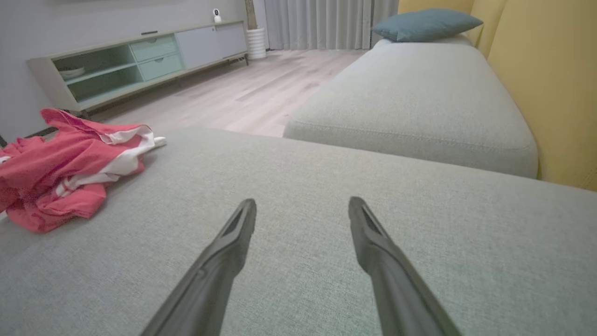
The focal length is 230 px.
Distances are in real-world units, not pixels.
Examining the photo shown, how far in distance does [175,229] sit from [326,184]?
0.184m

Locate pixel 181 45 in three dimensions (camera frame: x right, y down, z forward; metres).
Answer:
(-1.088, -1.312, 2.088)

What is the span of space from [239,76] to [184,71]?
555 millimetres

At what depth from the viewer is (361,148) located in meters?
0.523

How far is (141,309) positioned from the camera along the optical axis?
0.190m

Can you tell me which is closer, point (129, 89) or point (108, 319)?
point (108, 319)

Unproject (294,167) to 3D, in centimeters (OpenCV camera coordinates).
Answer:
(-0.7, -2.8, 33.4)

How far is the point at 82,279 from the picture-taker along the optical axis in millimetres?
220

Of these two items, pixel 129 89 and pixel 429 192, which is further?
pixel 129 89

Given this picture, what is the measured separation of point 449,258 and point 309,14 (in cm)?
403.0

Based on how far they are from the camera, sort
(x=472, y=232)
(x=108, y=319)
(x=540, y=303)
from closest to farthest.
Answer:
(x=540, y=303)
(x=108, y=319)
(x=472, y=232)

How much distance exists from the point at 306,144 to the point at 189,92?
2196 mm

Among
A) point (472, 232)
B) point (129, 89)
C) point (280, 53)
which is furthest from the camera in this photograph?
point (280, 53)

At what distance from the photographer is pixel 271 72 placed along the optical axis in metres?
2.560

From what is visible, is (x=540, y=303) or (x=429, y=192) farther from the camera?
(x=429, y=192)

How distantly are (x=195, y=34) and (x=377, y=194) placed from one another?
266.9 cm

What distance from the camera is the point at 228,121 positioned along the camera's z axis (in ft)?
4.915

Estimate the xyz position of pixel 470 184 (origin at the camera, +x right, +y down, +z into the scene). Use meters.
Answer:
(0.209, -0.003, 0.275)

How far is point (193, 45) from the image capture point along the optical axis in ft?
7.222

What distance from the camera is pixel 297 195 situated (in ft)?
0.908

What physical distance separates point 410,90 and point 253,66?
2721 mm

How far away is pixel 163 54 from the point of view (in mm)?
1983

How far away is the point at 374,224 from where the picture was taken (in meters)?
0.089
